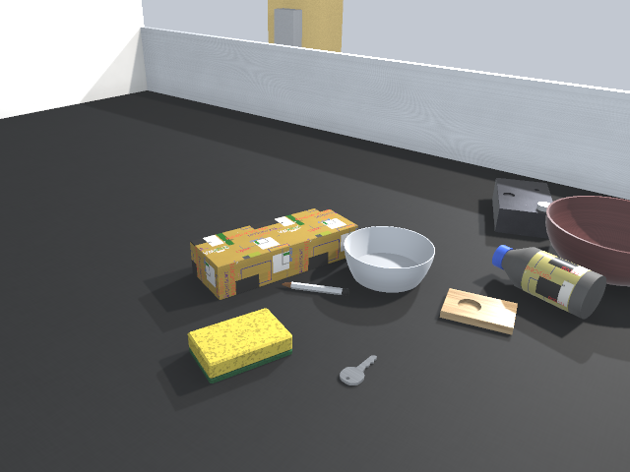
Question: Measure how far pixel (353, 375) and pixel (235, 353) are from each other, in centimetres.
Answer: 11.9

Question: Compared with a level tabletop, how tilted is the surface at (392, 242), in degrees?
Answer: 72

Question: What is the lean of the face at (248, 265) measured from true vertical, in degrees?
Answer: 0

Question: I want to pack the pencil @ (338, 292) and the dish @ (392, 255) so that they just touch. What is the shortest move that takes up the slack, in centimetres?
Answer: 2.3

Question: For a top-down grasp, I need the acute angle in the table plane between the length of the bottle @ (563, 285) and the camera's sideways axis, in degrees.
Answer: 51

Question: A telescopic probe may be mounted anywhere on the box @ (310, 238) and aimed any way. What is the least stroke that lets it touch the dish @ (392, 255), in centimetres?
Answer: 0.4

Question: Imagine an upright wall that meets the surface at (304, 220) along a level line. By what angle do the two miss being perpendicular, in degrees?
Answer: 0

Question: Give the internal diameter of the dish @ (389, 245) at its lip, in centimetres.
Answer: 11.5

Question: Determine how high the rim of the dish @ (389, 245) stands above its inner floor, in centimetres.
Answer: 3.6

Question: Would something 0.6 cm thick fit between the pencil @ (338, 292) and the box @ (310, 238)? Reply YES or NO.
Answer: YES

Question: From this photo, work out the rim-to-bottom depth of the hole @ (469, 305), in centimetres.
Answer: 0.5

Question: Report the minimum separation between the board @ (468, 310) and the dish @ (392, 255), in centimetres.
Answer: 3.4

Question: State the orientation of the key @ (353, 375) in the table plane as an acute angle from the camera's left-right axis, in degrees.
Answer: 49

